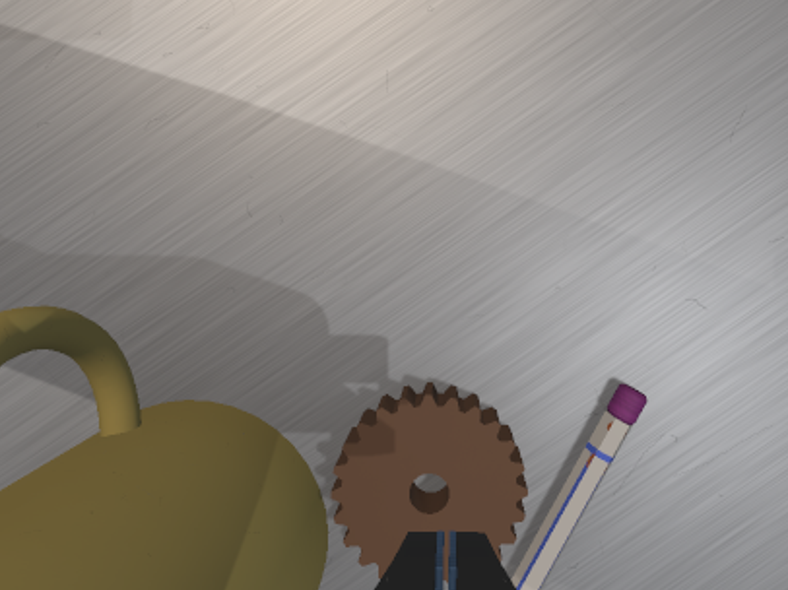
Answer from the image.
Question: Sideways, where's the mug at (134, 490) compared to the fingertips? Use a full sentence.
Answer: Centering the tool tip on the mug at (134, 490) calls for a sideways translation of 6.5 cm left.

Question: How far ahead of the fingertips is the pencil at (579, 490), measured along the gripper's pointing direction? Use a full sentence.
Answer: Depth-wise, along the approach, the pencil at (579, 490) lies in front of the fingers by 5.1 cm.

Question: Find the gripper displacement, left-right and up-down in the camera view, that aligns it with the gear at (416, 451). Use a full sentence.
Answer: To line the gripper up with the gear at (416, 451), it should move 0.9 cm left and 0.3 cm up.

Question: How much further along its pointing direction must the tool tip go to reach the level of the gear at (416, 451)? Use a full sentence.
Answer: The approach-axis offset between the TCP and the gear at (416, 451) is 4.5 cm.

